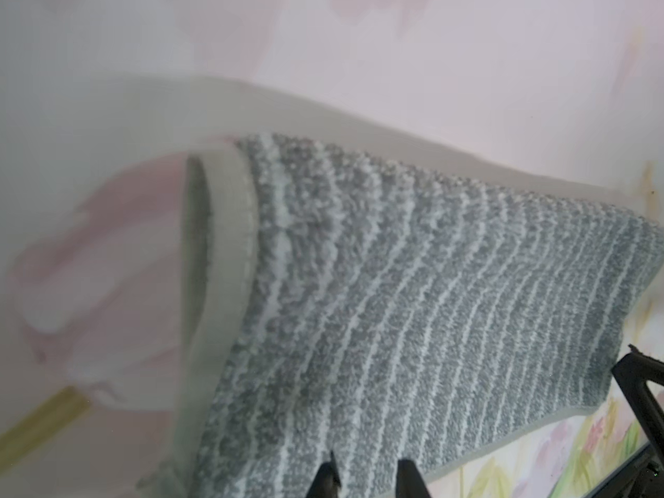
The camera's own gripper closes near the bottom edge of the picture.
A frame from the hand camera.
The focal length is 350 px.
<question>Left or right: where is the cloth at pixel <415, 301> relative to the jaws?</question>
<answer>That's right.</answer>
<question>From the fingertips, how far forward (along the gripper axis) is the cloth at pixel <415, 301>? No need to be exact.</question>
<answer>4 centimeters in the pointing direction.</answer>
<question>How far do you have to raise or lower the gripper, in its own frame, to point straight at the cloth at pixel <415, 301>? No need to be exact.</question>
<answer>Shift 3 centimeters up.</answer>
